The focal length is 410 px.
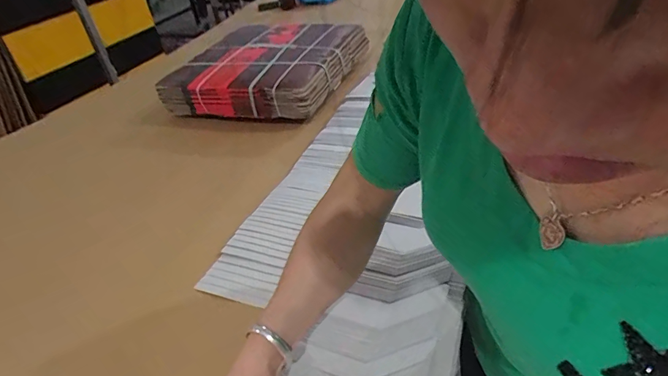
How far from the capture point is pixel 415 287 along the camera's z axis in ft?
1.697

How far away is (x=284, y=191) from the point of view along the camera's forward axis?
2.581 ft

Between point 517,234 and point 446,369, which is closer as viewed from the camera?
point 517,234

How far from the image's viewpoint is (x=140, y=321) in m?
0.587

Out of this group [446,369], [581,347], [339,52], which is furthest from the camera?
[339,52]

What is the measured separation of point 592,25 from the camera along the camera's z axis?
0.196 m

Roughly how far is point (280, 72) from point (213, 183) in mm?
336

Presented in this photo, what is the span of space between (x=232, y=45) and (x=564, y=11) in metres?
1.132

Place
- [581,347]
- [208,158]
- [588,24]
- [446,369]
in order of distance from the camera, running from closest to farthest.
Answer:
[588,24], [581,347], [446,369], [208,158]

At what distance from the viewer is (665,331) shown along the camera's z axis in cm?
18.9

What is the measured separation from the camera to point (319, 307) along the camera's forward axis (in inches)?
16.26

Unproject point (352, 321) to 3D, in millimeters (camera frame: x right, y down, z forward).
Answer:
(21, 156, 483)

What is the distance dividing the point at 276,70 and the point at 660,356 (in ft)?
3.165

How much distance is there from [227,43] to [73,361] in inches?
37.42

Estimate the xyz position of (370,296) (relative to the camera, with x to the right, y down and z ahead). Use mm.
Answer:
(45, 133, 505)

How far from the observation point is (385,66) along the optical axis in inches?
12.21

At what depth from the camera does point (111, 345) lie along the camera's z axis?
0.581m

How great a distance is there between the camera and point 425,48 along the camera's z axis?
275 millimetres

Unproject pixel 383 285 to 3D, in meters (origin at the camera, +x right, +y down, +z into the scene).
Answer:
(0.062, 0.121, 0.516)

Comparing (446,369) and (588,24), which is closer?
(588,24)

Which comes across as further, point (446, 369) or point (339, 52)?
point (339, 52)

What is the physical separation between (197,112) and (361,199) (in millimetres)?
777

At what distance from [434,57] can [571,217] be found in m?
0.129
